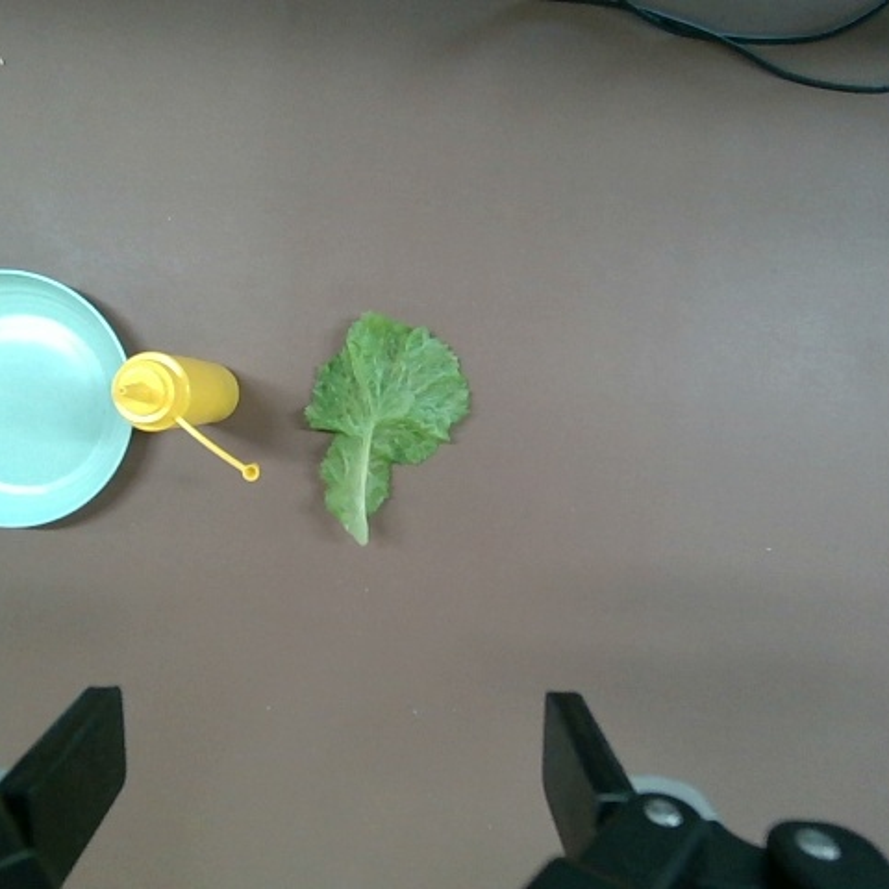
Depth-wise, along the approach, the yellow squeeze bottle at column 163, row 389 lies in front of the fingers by 26.6cm.
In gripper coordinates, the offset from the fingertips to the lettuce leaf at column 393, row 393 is 1.9cm right, 5.6cm up and 39.7cm forward.
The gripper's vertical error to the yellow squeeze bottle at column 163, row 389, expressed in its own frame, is 6.3cm up.
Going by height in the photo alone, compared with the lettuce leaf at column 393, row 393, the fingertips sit lower.
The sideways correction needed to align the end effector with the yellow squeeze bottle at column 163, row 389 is 11.8cm left.
